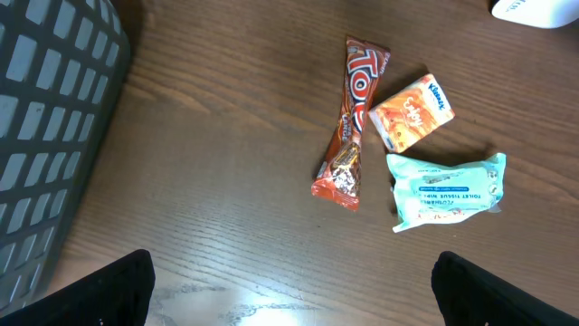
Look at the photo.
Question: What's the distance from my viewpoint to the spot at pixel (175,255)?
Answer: 0.319 m

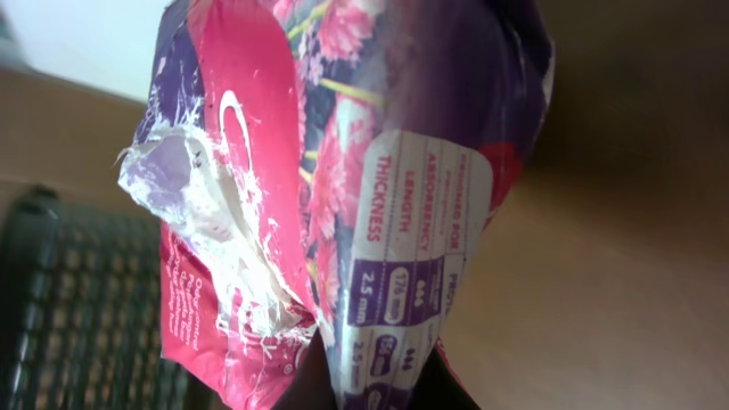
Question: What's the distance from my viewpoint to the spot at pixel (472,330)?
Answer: 0.230 m

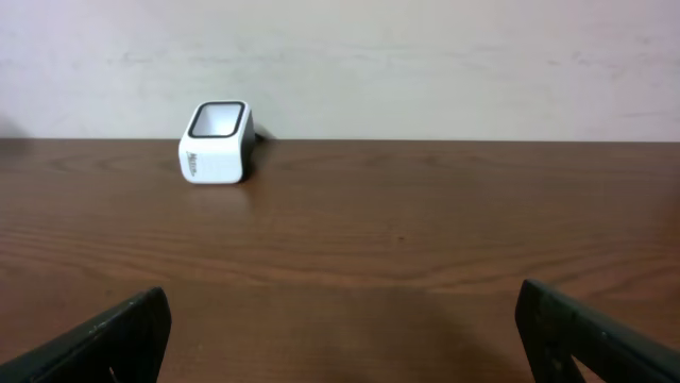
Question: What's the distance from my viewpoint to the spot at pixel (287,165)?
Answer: 0.534 m

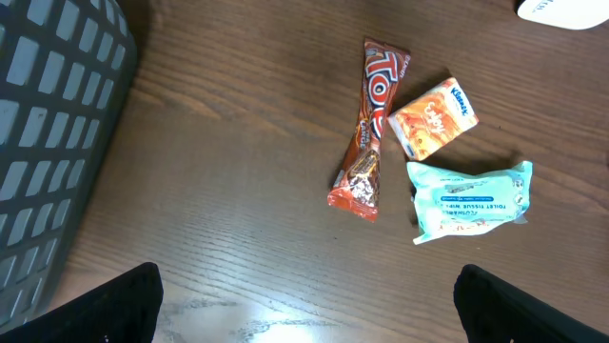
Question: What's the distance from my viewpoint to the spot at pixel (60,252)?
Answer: 0.296 m

